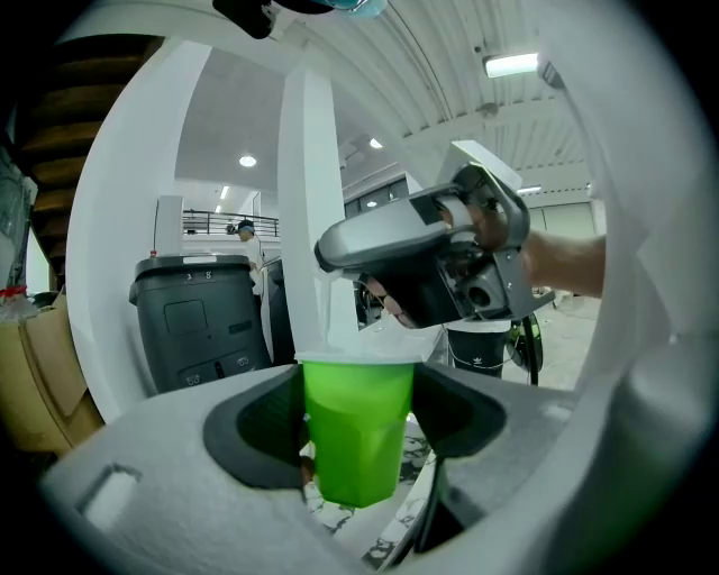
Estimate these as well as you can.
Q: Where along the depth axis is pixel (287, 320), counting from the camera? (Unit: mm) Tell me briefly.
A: Pixel (287, 320) lies at roughly 997 mm from the camera.
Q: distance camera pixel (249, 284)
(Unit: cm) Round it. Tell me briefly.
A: Relative to the camera, pixel (249, 284) sits at a depth of 74 cm.
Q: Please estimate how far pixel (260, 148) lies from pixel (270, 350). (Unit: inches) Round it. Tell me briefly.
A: Between pixel (260, 148) and pixel (270, 350), the distance is 201 in.
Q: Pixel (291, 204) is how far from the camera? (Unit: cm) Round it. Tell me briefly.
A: The depth of pixel (291, 204) is 64 cm.
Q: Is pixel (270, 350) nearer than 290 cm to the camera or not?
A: yes
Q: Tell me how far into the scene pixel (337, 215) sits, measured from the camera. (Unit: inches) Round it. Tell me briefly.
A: Pixel (337, 215) appears at a camera distance of 27 in.
